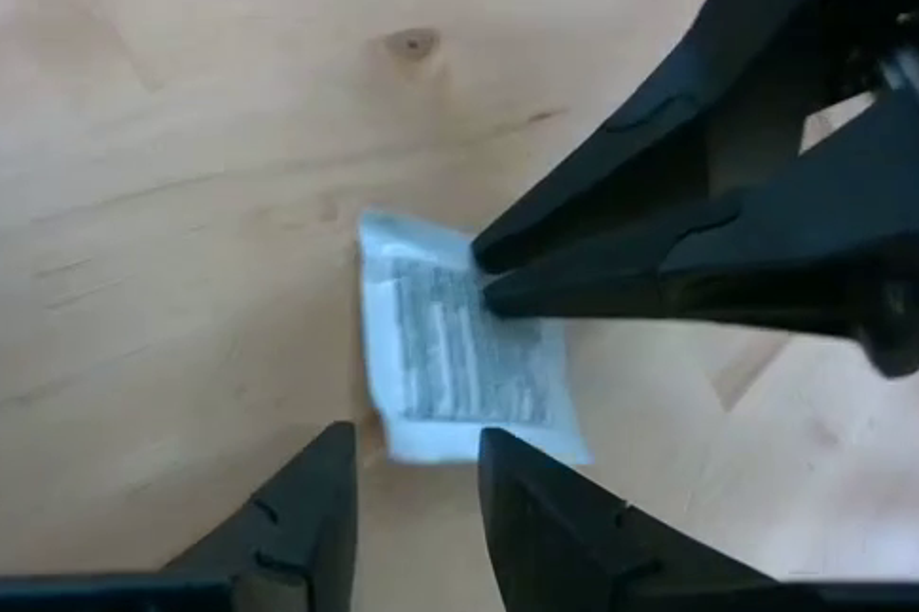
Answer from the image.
Operator: Give me the side offset to the small white packet at [467, 368], measured from the fingertips.
Robot: For the small white packet at [467, 368]: 1.1cm to the right.
Operator: Along the approach direction, how far must the gripper still advance to reach the small white packet at [467, 368]?
Robot: That'd be 2.9cm.
Operator: Need the vertical delta between the gripper's pointing axis and the small white packet at [467, 368] in end-effector coordinates.
Robot: That's 0.4cm up, gripper frame.
